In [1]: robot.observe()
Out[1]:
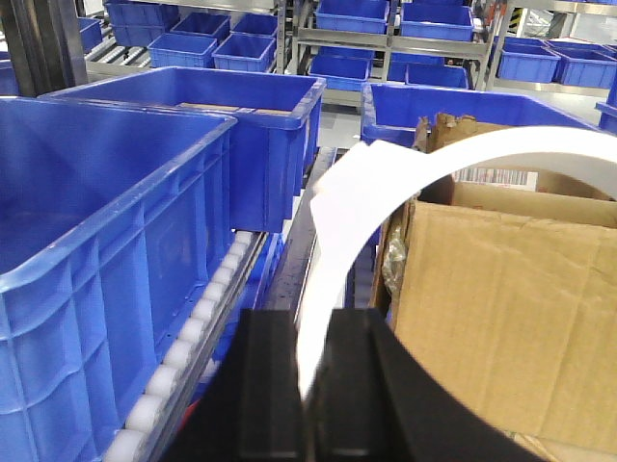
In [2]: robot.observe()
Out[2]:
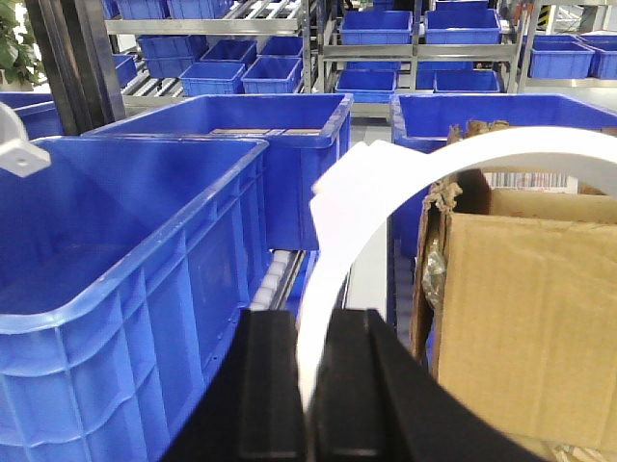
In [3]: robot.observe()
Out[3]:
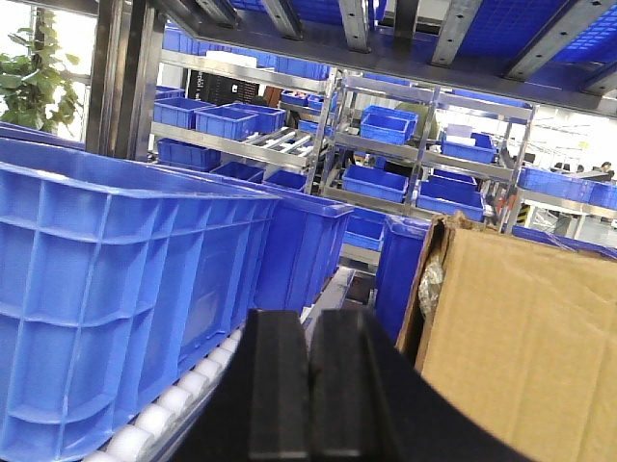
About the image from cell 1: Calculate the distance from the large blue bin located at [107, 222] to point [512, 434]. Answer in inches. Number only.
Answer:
11.7
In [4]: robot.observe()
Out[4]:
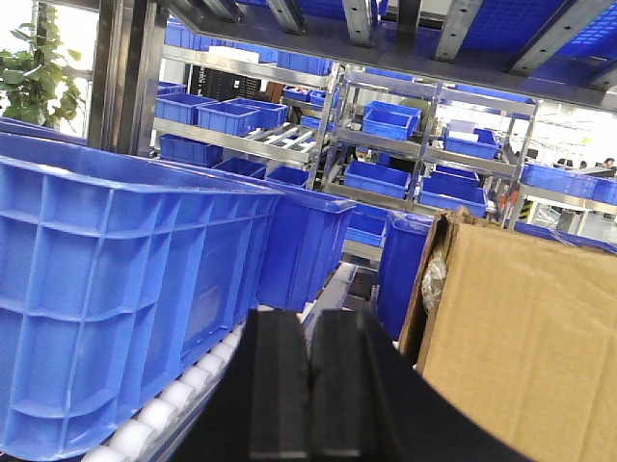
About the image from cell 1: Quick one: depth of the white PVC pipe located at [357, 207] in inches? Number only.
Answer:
4.1
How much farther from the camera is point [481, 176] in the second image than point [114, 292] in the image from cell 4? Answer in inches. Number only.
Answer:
6.1
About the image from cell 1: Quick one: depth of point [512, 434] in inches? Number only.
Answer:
13.0
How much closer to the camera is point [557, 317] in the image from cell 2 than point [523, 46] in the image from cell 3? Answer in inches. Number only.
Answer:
21.0
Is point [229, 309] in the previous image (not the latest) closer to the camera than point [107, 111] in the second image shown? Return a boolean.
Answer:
True
